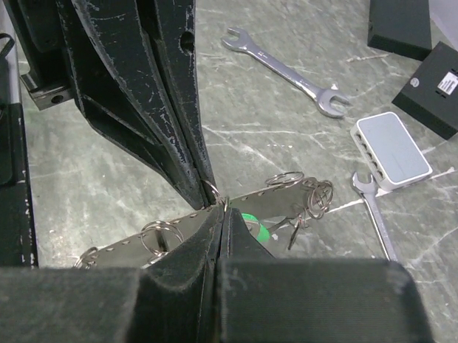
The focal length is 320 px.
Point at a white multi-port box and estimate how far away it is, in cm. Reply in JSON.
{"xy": [397, 164], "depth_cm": 42.2}
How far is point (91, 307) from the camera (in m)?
0.031
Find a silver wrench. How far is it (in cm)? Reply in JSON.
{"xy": [365, 188], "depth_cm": 41.9}
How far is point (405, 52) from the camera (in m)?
0.540
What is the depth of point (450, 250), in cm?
40.2
